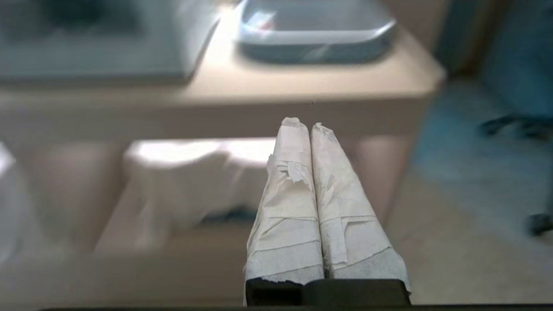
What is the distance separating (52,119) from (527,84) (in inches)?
97.90

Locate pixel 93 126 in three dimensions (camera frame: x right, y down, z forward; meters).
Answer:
(-0.341, -0.055, 0.565)

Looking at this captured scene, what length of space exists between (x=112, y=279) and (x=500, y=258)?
1.517m

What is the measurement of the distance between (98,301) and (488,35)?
2.885m

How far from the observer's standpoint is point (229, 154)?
0.794m

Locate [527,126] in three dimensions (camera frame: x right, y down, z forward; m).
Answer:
(1.472, -0.168, 1.715)

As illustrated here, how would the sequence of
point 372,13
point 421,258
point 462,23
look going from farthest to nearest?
point 462,23, point 421,258, point 372,13

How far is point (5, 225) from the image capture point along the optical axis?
85.4 cm

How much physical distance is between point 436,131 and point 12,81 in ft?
6.402

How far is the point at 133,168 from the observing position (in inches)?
33.24

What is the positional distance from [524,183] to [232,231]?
1579 mm

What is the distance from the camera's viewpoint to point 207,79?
1.924 ft

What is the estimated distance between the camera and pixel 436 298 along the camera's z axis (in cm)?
112.5

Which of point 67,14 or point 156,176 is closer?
point 67,14

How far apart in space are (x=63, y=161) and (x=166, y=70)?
1.351 feet

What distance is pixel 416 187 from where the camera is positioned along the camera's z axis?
5.024 ft

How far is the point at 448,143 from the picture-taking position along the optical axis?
175.8 cm

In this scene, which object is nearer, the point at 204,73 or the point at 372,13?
the point at 204,73

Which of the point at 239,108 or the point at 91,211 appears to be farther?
the point at 91,211

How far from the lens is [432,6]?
107.4cm

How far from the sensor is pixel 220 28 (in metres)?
0.794

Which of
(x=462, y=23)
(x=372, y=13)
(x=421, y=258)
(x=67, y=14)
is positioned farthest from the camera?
(x=462, y=23)

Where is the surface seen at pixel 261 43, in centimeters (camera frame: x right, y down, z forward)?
(-3.0, -22.7, 60.8)
